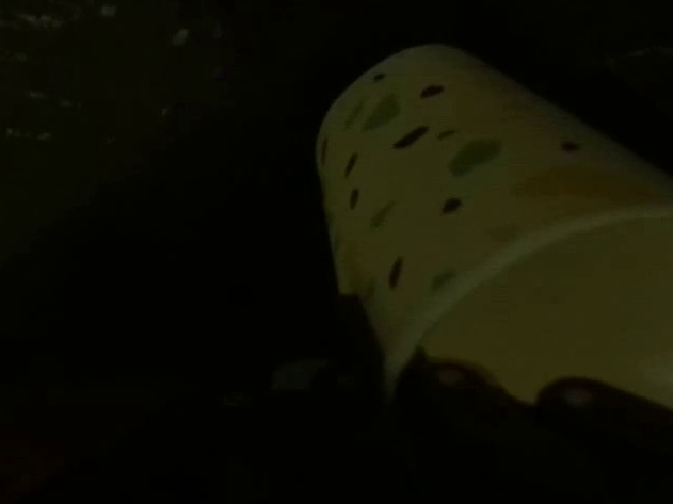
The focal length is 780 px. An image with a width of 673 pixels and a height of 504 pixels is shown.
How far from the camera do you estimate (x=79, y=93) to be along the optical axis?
20.9 cm

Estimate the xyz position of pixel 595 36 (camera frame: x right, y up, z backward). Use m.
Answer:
(0.077, 0.065, -0.250)

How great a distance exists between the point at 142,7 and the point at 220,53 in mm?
26

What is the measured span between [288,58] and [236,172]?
4.1cm

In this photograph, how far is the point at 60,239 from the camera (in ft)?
0.787

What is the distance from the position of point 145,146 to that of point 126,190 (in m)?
0.017

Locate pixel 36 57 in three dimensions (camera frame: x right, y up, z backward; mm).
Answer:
(-79, 52, -198)

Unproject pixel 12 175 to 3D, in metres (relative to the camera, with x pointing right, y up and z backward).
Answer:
(-0.095, 0.023, -0.219)

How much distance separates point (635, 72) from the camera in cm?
26.3

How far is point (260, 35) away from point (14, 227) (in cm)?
9.6

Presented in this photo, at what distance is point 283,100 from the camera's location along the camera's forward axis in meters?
0.232

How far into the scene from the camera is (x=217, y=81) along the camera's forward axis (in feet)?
0.725

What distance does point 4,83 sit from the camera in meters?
0.200

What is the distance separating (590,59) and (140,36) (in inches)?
5.46

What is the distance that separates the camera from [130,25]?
0.660 feet

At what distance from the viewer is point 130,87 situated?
0.213 m

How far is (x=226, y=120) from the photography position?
0.231m
